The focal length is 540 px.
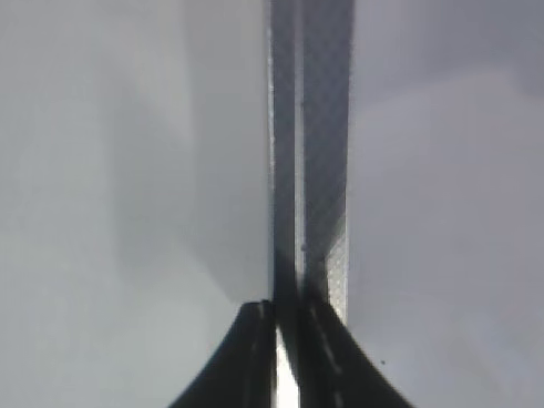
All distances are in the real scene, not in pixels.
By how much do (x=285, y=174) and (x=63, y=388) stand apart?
80mm

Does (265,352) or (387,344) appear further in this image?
(387,344)

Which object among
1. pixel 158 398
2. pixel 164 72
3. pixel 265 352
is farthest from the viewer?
pixel 158 398

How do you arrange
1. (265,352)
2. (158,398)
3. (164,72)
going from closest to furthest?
(265,352) → (164,72) → (158,398)

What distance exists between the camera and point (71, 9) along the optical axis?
11.1 centimetres

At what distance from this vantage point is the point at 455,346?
0.14 m

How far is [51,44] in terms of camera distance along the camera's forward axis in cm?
11.3

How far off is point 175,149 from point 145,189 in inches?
0.46

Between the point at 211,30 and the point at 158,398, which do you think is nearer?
the point at 211,30

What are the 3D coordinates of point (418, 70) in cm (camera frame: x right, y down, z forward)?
(3.1, -2.8, 11.5)

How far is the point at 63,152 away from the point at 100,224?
18 mm

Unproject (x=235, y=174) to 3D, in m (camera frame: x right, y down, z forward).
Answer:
(-0.008, -0.006, 0.119)

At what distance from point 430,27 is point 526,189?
0.04m

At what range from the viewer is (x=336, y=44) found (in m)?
0.11

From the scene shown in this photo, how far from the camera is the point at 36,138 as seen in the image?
119 mm

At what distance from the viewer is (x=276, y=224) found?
4.70 inches

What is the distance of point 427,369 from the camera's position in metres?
0.14

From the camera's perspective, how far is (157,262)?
12.9cm

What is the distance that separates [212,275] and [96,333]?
0.107ft

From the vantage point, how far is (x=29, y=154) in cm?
12.0

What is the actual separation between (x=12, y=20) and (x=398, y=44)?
79 mm

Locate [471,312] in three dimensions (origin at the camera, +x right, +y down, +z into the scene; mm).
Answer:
(49, 26, 134)
